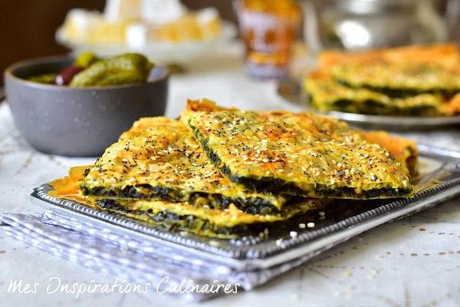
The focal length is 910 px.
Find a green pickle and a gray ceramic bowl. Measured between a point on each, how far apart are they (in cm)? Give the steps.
Green pickle: pixel (114, 71), depth ≈ 65.8 cm
Gray ceramic bowl: pixel (78, 107), depth ≈ 64.4 cm
Difference across the image ≈ 3.6 cm
Depth difference = 65.8 - 64.4 = 1.4 cm
Distance = √(difference across the image² + depth difference²) = √(3.6² + 1.4²) = 3.9 cm
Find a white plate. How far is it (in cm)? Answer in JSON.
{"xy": [157, 47], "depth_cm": 89.8}
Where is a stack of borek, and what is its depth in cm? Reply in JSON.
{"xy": [238, 170], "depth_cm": 50.6}
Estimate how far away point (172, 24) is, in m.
0.907
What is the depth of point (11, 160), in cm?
65.7
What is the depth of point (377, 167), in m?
0.538
